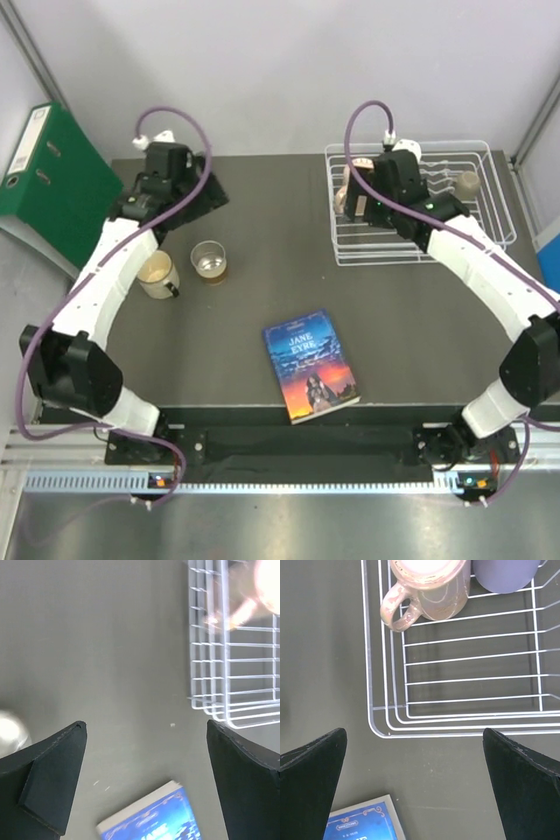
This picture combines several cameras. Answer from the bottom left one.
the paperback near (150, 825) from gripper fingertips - 284 millimeters
